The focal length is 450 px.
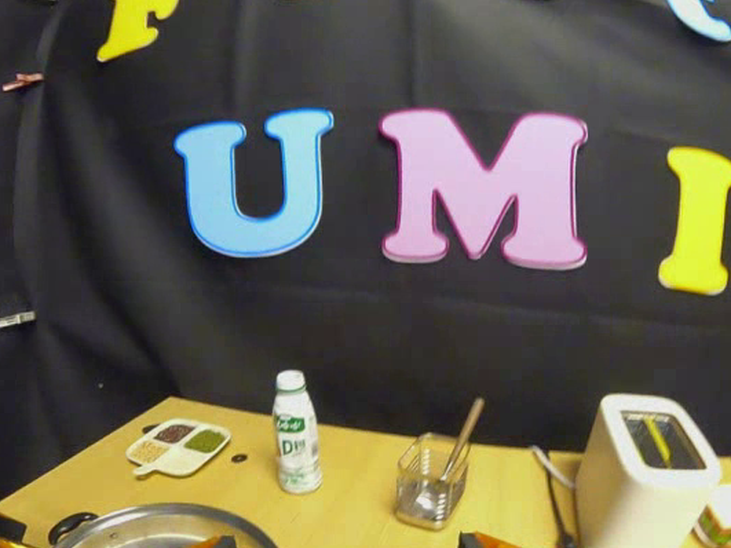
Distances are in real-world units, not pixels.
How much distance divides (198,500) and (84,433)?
2.052 ft

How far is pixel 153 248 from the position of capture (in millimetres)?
865

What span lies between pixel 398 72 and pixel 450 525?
2.773 feet

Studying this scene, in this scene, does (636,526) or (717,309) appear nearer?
(636,526)

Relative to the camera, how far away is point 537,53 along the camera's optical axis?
0.681 meters

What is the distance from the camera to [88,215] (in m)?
0.838

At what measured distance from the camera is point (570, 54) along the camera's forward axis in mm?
667

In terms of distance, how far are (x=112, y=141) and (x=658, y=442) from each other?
118.6 cm

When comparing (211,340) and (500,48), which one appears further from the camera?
(211,340)

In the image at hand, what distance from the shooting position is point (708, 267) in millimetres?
654

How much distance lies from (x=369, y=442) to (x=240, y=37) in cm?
96.3

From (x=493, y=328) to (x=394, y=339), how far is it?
186 millimetres

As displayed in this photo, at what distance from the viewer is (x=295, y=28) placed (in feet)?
2.517

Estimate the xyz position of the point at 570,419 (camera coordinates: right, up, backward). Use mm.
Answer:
(408, -305, -757)

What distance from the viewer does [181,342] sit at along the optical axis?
0.890 m

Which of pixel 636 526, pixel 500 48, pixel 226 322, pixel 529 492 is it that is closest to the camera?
pixel 636 526

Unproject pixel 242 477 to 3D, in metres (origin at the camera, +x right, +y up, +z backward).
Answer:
(-0.200, -0.369, -0.629)

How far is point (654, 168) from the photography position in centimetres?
66.0

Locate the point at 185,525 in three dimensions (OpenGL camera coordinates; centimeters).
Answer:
(-20.8, -31.9, -39.9)

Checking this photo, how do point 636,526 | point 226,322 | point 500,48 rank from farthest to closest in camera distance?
point 226,322 > point 500,48 > point 636,526

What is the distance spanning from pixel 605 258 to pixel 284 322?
62.2 centimetres

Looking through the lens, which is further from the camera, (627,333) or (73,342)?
(73,342)

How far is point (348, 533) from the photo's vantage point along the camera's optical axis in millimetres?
490
